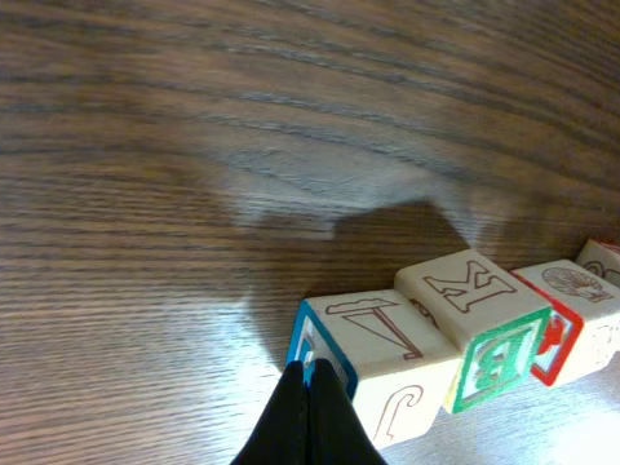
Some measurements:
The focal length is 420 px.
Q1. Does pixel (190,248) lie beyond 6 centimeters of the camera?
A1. yes

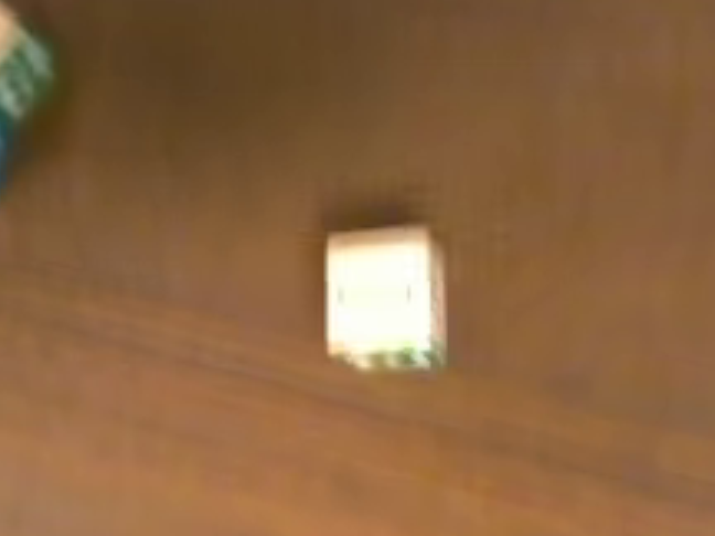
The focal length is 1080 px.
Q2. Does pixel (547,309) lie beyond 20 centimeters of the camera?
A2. yes

